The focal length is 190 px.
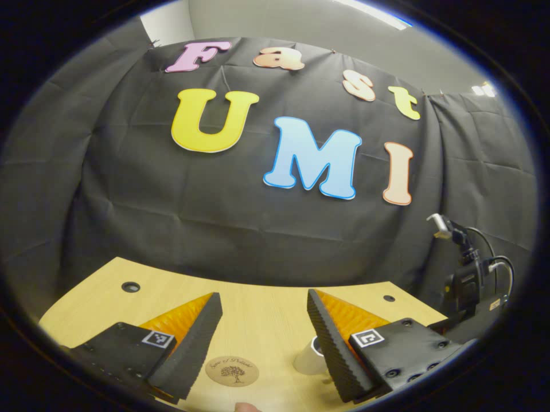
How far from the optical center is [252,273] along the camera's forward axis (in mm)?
717

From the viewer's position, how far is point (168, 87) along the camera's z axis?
58.5 centimetres

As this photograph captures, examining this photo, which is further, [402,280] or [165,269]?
[402,280]

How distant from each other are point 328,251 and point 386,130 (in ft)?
2.49

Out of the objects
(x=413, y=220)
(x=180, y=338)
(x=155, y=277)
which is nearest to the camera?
(x=180, y=338)

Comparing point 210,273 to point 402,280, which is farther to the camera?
point 402,280

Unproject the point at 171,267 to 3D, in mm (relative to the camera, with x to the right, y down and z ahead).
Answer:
(-436, 296, 650)

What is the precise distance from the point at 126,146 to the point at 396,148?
1.27 m

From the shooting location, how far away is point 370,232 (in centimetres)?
77.6

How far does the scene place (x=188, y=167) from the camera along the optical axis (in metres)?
0.64

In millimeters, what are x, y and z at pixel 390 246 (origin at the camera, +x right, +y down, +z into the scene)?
(611, 235, 806)

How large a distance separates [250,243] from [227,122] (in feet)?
1.85

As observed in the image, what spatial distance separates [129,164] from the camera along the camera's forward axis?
58.3 centimetres

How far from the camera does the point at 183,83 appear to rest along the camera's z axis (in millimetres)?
598

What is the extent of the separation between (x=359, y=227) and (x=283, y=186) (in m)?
0.41

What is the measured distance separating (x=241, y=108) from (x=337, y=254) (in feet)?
2.76

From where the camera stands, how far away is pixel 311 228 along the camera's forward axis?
74.5cm

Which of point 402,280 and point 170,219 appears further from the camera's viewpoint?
point 402,280

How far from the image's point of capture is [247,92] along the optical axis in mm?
661

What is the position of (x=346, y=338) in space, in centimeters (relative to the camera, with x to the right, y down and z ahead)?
(4.1, 8.3, 7.1)

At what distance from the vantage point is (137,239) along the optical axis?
24.13 inches

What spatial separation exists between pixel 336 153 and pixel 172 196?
0.70 metres

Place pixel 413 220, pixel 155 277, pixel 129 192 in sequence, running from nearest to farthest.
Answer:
pixel 155 277 < pixel 129 192 < pixel 413 220
